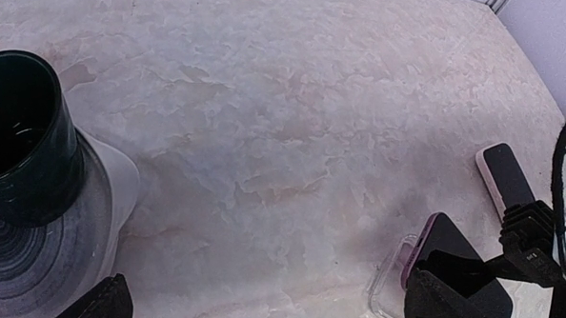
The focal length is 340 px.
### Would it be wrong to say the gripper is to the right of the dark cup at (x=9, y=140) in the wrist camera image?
no

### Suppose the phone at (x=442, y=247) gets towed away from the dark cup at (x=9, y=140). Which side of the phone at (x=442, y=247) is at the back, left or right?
left

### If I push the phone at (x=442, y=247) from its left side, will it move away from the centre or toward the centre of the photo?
away from the centre

